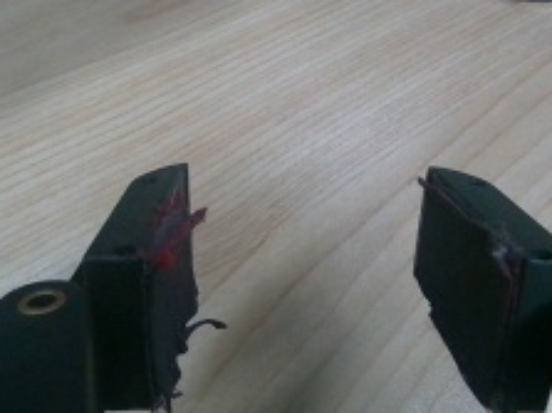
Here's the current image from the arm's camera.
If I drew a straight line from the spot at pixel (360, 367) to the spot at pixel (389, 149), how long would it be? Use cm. 6.3 cm
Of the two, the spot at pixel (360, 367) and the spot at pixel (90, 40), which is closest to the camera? the spot at pixel (360, 367)
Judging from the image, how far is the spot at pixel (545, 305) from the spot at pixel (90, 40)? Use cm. 15.0 cm
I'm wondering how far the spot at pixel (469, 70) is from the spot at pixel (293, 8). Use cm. 6.2 cm
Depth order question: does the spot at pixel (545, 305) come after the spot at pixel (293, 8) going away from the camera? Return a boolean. false
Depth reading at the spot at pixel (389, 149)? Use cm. 15.4 cm
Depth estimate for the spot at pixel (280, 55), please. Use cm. 17.0 cm
